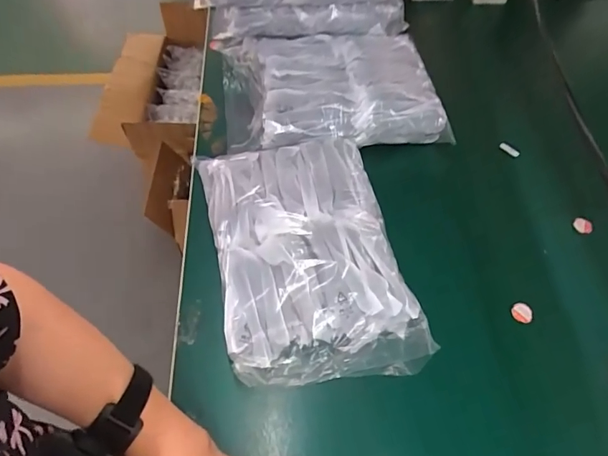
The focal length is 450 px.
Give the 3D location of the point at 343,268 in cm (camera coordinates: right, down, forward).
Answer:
(4.2, 4.4, 48.4)

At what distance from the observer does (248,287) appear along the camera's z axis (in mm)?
496

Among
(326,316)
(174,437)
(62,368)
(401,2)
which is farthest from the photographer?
(401,2)

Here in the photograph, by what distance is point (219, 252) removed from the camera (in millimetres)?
531

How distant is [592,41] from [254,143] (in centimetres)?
84.0

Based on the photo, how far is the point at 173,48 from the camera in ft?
5.019

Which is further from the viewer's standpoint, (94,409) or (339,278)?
(339,278)

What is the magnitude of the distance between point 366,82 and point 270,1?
19.6 centimetres

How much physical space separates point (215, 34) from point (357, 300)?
0.558 m

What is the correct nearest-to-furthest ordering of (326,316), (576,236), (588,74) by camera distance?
1. (326,316)
2. (576,236)
3. (588,74)

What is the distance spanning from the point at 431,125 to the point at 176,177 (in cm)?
75.4

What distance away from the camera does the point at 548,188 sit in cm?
63.9

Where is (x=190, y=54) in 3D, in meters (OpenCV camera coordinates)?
(-0.407, -0.619, 1.600)

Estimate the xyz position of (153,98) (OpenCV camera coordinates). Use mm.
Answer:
(-475, -407, 1407)

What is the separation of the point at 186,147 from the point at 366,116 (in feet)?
2.250

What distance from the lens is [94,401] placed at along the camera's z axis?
1.153ft

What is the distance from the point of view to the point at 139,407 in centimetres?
37.2

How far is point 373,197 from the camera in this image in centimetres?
56.2

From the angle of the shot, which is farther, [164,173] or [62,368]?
[164,173]

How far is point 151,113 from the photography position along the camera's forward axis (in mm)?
1398

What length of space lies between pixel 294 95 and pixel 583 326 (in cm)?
47.7

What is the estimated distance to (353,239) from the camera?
507mm

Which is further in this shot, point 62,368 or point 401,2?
point 401,2
